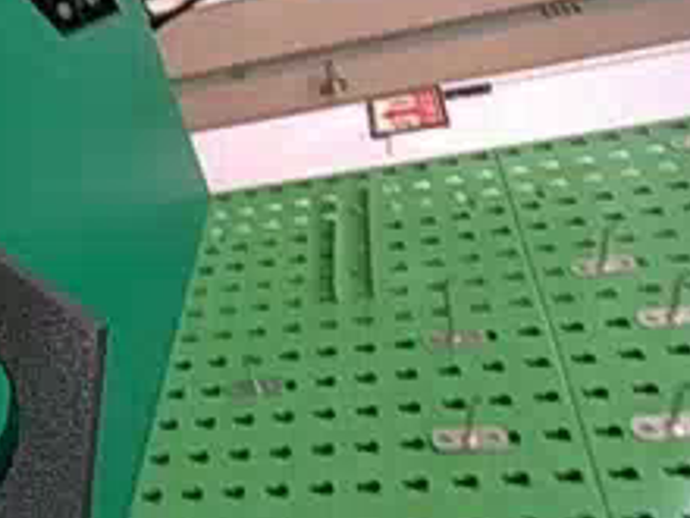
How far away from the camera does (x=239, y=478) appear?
76.3cm

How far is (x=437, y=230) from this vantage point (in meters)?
1.047

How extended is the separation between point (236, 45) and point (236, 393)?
1524 mm

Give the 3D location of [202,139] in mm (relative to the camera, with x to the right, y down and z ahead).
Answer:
(-361, -300, 1674)

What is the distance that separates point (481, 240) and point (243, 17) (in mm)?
1617

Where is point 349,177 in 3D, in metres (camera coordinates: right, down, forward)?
(0.004, -0.143, 1.205)

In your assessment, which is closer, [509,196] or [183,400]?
[183,400]

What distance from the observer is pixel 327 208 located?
3.748ft

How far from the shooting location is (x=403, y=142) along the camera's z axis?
147.0 cm

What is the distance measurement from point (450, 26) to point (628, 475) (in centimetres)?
148.3

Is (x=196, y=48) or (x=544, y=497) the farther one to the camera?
(x=196, y=48)

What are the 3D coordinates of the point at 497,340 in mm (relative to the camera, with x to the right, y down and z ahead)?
(182, 100, 863)

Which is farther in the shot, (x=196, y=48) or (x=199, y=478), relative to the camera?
(x=196, y=48)

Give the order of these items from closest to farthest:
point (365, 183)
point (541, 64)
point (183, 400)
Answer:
point (183, 400), point (365, 183), point (541, 64)

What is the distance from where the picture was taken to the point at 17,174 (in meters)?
0.615

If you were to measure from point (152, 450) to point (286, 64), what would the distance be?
1.389m

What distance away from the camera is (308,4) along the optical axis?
2.266m

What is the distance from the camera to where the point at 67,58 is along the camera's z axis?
752mm

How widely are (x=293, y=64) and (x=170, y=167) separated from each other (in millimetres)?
992

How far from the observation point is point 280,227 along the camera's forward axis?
1123mm

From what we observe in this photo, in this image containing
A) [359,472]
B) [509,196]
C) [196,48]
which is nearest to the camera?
[359,472]

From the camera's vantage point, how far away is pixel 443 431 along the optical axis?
2.526 feet

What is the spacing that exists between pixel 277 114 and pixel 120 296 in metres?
0.994
